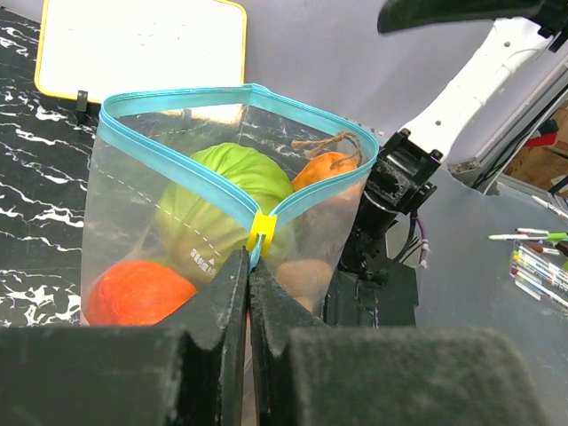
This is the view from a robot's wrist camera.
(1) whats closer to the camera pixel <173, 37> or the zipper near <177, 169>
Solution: zipper near <177, 169>
